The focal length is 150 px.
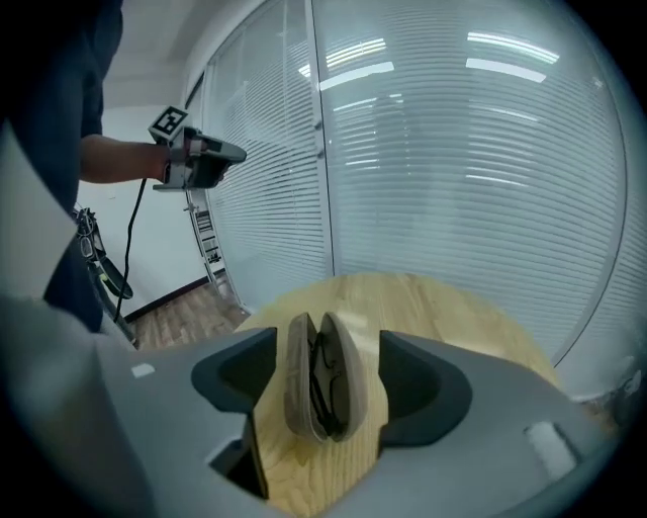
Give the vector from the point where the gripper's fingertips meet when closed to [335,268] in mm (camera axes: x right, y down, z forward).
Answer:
(47, 0, 488)

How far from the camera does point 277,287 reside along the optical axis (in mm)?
874

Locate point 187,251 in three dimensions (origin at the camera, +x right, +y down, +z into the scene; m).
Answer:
(-1.854, -0.051, 1.648)

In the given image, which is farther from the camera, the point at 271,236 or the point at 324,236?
the point at 271,236

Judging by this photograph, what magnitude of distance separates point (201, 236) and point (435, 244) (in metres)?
2.46

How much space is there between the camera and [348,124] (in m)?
0.38

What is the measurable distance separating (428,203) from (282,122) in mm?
604

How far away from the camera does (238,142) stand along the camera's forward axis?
2.160 feet

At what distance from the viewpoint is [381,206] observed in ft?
1.38

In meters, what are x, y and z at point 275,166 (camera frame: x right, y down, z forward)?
(-0.209, -0.376, 0.577)

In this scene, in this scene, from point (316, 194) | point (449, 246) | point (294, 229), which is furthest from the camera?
point (294, 229)

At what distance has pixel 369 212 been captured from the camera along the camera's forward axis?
0.45 metres

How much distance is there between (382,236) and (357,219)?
97mm

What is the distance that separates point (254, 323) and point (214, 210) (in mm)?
1153

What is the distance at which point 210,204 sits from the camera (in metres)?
1.04

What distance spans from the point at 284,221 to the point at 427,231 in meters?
0.55

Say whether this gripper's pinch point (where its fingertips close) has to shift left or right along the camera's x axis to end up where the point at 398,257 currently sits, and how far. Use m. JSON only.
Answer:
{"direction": "right", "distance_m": 0.235}

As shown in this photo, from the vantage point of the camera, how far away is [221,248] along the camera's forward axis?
46.02 inches

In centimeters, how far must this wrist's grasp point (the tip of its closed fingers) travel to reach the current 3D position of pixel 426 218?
40.9

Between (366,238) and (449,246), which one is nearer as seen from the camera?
(449,246)

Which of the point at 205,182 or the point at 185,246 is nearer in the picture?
the point at 205,182

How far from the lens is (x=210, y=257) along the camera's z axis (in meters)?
2.00

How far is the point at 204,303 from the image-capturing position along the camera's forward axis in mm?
1541

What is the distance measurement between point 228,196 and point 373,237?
0.93 meters

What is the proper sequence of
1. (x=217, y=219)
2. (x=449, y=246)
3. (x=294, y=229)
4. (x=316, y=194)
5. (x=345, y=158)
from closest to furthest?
(x=449, y=246) → (x=345, y=158) → (x=316, y=194) → (x=294, y=229) → (x=217, y=219)

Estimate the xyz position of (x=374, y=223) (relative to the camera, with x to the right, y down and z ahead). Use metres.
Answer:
(0.152, -0.099, 0.450)
